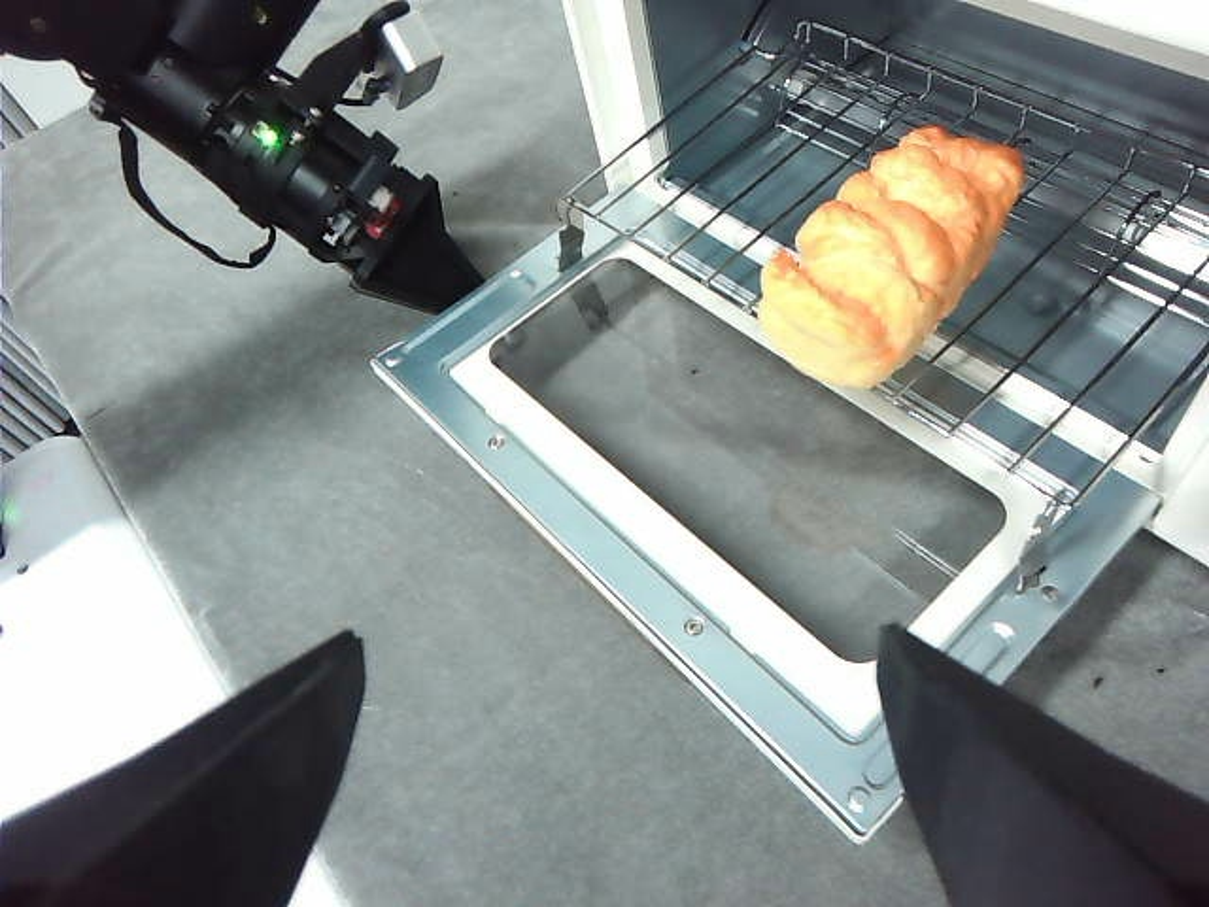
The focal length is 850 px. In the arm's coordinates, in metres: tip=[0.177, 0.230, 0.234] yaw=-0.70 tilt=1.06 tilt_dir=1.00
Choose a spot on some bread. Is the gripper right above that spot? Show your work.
Bread: at (890, 256)
Where the gripper would land: below the image
Offset right in the image ≈ 0.070 m
Offset up in the image ≈ 0.171 m
Image right, in the arm's axes = (cos(yaw), sin(yaw)) = (cos(-0.70), sin(-0.70)) = (0.765, -0.644)
Image up, in the arm's axes = (-sin(yaw), cos(yaw)) = (0.644, 0.765)
Move = offset right · image right + offset up · image up = 0.070 · (0.765, -0.644) + 0.171 · (0.644, 0.765) = (0.164, 0.086) m
Goal = tip + move = (0.177, 0.230) + (0.164, 0.086) = (0.341, 0.316) m
Length of the move = √(0.164² + 0.086²) = 0.185 m
Lined up (within 0.02 m)? 0.185 ≥ 0.02, so no
